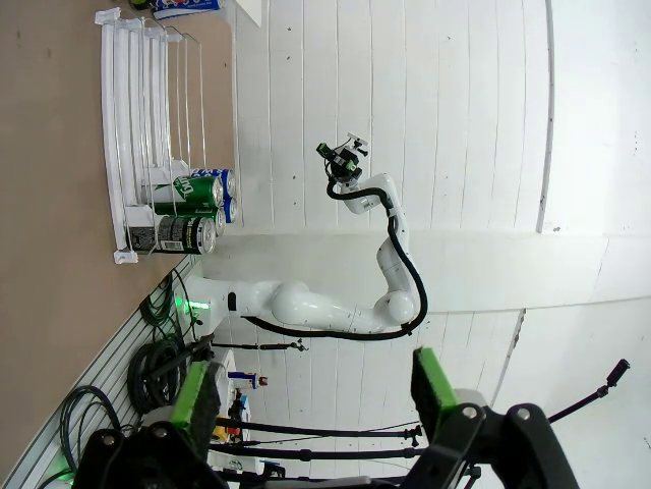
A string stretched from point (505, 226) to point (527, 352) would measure 112 centimeters.
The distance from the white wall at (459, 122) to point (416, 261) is 91 centimeters.
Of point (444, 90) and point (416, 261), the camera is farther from point (416, 261).
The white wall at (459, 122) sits 202 centimeters from the camera.
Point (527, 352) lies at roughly 256 centimeters from the camera.
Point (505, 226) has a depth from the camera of 223 centimeters.
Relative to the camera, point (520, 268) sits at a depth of 229 centimeters.
